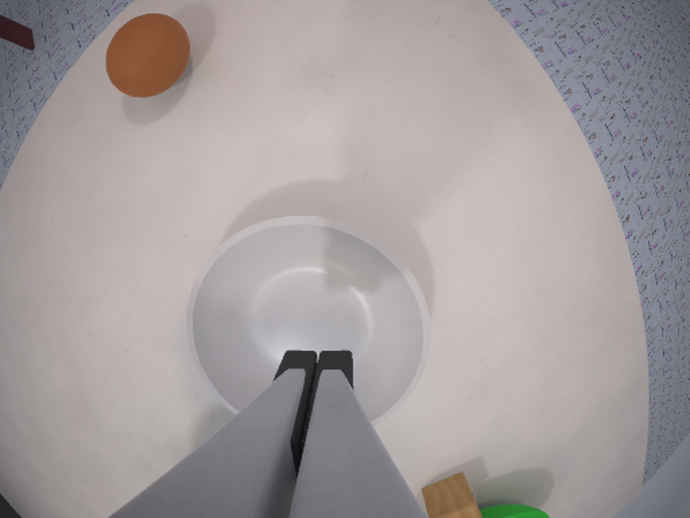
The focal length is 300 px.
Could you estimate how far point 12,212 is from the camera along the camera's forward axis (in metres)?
0.12

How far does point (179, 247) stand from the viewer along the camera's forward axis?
0.407ft

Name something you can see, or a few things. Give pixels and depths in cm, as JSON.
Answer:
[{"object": "bowl", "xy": [307, 309], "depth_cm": 12.4}, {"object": "ball", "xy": [147, 55], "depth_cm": 7.9}, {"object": "cube", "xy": [450, 498], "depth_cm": 13.0}]

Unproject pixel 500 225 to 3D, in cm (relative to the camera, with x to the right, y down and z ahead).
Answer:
(7.1, -1.5, 12.3)

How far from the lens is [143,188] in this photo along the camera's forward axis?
0.12 meters

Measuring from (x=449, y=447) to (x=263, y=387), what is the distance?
4.38 inches

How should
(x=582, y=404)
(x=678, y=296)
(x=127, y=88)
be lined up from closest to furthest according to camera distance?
(x=127, y=88) → (x=582, y=404) → (x=678, y=296)

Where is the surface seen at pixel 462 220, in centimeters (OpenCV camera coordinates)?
(5.1, -1.7, 12.3)

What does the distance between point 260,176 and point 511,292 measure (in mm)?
126

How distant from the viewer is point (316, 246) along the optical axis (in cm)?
11.4

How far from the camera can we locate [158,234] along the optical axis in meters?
0.12

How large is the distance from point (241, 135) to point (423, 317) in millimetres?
105

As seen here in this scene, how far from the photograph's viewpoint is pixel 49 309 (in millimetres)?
130

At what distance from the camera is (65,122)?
4.37 inches

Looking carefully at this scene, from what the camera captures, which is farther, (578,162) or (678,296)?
(678,296)

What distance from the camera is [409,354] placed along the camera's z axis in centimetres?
11.6

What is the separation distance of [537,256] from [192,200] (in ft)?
0.54
